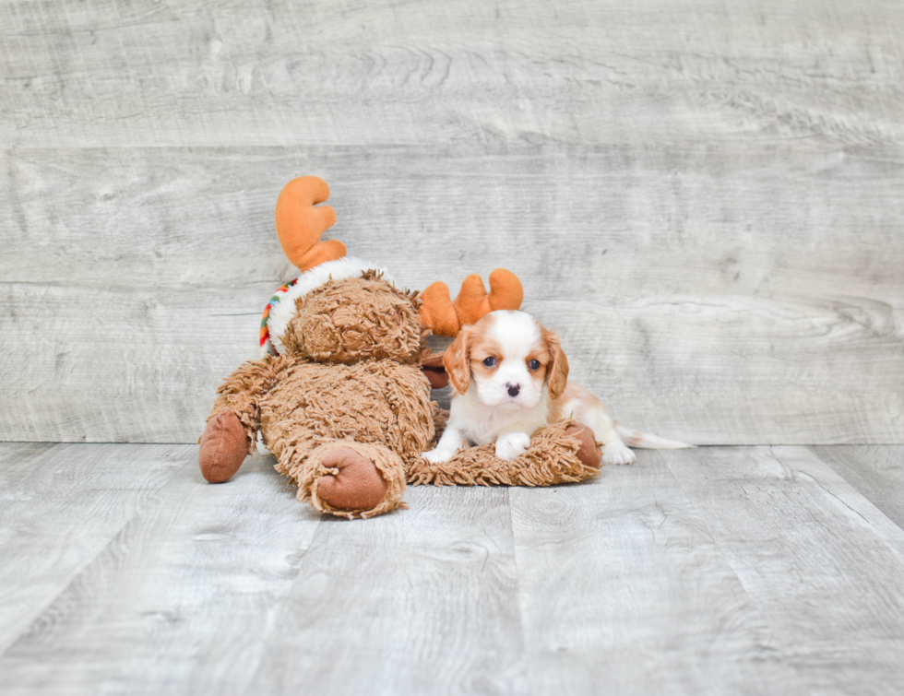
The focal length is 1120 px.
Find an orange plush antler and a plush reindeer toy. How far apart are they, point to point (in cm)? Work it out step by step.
Orange plush antler: at (469, 301), depth ≈ 112.3 cm
Plush reindeer toy: at (343, 372), depth ≈ 107.2 cm
Difference in the image plane ≈ 13.9 cm
Depth difference = 112.3 - 107.2 = 5.1 cm
Total distance = √(difference in the image plane² + depth difference²) = √(13.9² + 5.1²) = 14.8 cm
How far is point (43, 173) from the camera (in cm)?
117.8
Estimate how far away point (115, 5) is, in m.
1.16
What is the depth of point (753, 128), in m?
1.17
